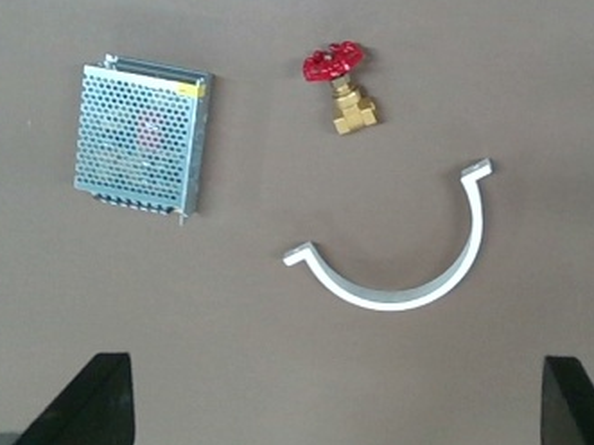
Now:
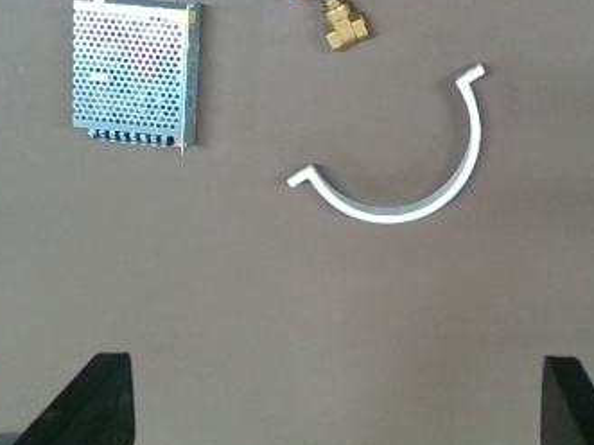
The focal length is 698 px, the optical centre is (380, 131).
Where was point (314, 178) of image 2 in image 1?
[311, 259]
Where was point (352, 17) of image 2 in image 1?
[362, 104]
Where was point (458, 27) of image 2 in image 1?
[469, 122]
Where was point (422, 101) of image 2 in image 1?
[426, 191]
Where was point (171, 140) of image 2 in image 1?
[171, 210]
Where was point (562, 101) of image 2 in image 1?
[568, 204]
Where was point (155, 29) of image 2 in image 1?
[163, 101]
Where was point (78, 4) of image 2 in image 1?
[89, 69]
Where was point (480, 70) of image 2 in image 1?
[487, 169]
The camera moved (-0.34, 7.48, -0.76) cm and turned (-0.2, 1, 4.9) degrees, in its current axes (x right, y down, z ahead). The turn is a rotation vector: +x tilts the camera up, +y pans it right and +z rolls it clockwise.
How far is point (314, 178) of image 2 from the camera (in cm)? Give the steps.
Match in image 1: (311, 259)
Lens distortion: small
Corrected for the turn = (311, 259) rotated by (0.2, -1, -4.9) degrees = (310, 263)
Shift in y = 263 - 178 = 85 px
Pixels from centre = 263 - 131 = 132 px
Depth = (focal length × move down - pixels from centre × move ahead) / shift = (698 × 7.48 - 132 × (-0.76)) / 85 = (5221.04 - (-100.32)) / 85 = 5321.36 / 85 = 62.6 cm
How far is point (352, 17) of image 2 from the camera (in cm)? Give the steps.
Match in image 1: (362, 104)
Lens distortion: small
Corrected for the turn = (362, 104) rotated by (0.2, -1, -4.9) degrees = (347, 104)
Shift in y = 104 - 17 = 87 px
Pixels from centre = 104 - 131 = -27 px
Depth = (focal length × move down - pixels from centre × move ahead) / shift = (698 × 7.48 - (-27) × (-0.76)) / 87 = (5221.04 - 20.52) / 87 = 5200.52 / 87 = 59.8 cm
